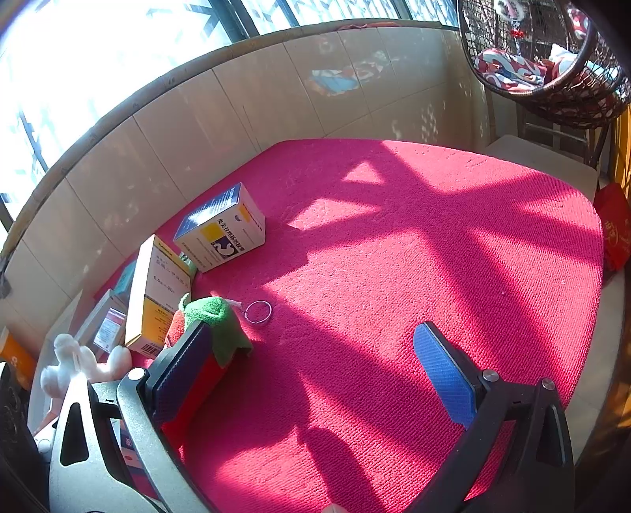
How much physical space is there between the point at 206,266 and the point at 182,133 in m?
0.358

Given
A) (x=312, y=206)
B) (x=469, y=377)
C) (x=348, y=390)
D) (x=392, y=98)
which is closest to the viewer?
(x=469, y=377)

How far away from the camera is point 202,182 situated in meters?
0.475

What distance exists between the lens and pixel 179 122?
39.5 centimetres

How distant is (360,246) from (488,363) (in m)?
0.118

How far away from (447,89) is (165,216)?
126.0 cm

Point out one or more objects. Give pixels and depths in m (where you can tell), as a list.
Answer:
- blue-yellow box (221, 229): 0.213 m
- tiled wall (245, 103): 0.453 m
- key ring (258, 312)
- red bag (615, 229)

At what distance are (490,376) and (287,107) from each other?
620 millimetres

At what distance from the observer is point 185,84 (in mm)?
364

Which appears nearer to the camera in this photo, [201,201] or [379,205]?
[379,205]

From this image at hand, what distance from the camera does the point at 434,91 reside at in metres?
0.779

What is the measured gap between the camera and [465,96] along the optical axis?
93.3 centimetres

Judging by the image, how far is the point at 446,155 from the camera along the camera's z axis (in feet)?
0.684

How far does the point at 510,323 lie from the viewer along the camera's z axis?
90mm

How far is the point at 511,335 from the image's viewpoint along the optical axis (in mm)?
86

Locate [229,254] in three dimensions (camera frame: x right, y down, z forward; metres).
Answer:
(-0.082, -0.004, 0.232)

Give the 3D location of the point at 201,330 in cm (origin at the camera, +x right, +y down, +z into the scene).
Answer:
(-5.0, 3.3, 9.9)
